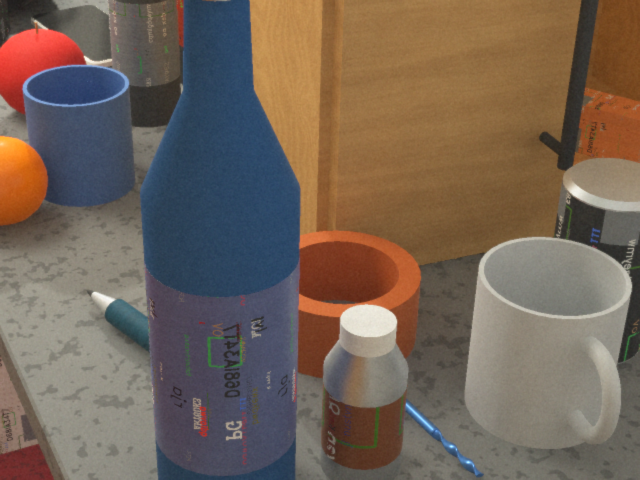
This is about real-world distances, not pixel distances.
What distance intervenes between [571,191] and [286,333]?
0.227 meters

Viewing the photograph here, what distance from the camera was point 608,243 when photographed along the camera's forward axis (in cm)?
68.9

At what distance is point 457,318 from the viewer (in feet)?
2.573

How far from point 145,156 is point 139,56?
89mm

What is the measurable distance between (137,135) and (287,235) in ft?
1.676

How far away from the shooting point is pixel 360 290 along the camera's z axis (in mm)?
791

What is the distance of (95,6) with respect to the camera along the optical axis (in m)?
1.274

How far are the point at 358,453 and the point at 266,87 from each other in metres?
0.328

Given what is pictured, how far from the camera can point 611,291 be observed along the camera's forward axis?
682 millimetres

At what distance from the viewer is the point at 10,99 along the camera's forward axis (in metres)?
1.012

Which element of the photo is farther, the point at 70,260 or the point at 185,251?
the point at 70,260

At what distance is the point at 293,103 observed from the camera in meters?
0.802

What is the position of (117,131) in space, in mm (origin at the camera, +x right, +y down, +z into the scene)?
(-157, -84, 889)

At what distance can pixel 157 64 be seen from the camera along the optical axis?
1.002 m

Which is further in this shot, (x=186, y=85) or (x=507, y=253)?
(x=507, y=253)

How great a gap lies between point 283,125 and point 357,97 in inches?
3.91

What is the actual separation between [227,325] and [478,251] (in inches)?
13.89

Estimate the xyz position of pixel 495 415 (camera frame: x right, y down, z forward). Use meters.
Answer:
(0.103, 0.103, 0.674)

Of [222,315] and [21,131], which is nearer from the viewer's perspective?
[222,315]

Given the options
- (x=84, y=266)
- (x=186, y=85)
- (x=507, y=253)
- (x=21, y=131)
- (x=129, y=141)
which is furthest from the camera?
(x=21, y=131)

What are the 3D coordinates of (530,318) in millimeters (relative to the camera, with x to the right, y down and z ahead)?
(116, 43, 629)

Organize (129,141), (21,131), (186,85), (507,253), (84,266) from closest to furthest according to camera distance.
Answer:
(186,85)
(507,253)
(84,266)
(129,141)
(21,131)

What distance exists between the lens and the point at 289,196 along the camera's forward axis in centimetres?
53.1
